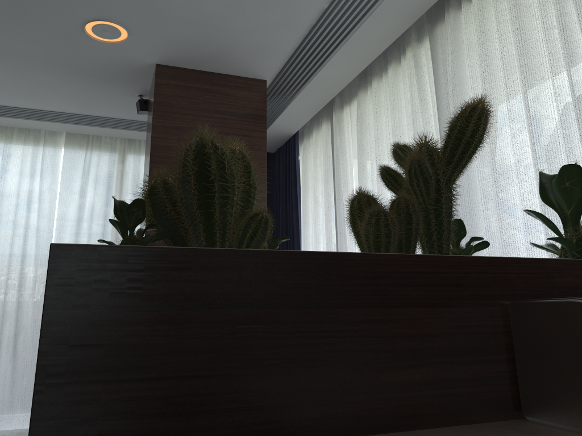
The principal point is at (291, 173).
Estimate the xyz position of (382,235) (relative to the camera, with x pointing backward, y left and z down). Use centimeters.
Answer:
(-68, -12, 8)

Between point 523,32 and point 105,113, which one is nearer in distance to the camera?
point 523,32

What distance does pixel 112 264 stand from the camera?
0.52 m

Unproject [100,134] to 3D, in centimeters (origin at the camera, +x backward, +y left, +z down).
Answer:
(-474, 179, -37)

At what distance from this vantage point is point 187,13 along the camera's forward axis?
2.86 m

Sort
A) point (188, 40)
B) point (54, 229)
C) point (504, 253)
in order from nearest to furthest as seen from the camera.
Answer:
point (504, 253), point (188, 40), point (54, 229)

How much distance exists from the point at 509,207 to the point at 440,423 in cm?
187

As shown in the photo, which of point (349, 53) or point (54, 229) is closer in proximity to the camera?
point (349, 53)

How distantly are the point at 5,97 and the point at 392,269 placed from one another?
4114 mm

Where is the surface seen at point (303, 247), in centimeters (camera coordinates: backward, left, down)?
(-451, -11, 67)

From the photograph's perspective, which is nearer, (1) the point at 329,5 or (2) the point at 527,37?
(2) the point at 527,37

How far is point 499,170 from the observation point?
91.4 inches

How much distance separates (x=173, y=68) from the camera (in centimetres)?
346

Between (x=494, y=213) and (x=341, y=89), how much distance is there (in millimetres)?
1787

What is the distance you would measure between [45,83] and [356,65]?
2273mm

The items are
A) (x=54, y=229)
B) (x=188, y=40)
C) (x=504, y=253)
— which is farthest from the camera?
(x=54, y=229)

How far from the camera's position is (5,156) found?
4.46m

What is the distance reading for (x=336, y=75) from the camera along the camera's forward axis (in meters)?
3.64

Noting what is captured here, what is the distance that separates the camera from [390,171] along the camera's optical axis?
2.65ft

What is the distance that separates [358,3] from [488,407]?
2.52 m

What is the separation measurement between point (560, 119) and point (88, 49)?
108 inches

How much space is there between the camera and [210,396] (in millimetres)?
515

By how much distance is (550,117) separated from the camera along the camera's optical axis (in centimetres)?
213
